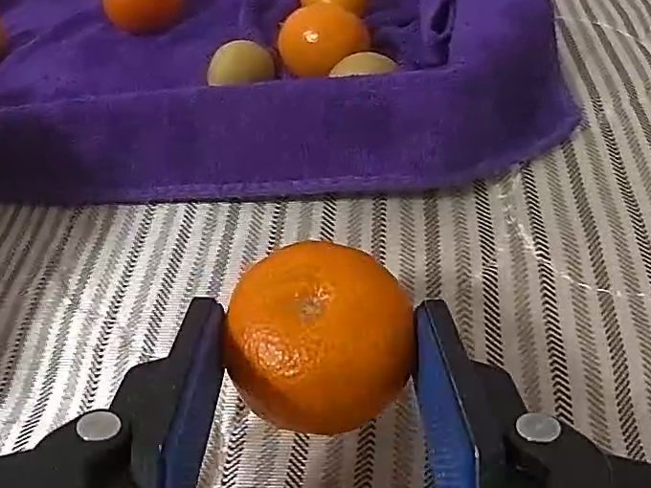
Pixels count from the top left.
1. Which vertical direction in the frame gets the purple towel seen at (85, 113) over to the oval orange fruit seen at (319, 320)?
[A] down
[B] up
[A] down
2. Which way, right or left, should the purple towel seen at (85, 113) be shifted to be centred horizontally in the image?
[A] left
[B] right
[B] right
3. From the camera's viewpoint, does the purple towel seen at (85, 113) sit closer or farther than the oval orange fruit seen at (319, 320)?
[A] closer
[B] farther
[B] farther
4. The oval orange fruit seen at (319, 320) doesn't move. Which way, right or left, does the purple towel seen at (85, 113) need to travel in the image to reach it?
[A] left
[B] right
[B] right
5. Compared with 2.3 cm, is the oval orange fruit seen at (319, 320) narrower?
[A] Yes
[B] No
[B] No
